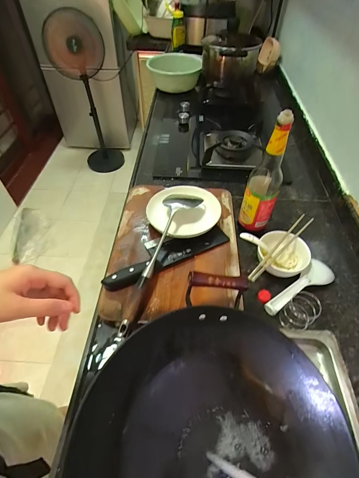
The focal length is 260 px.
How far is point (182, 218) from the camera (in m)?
0.612
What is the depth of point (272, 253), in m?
0.559
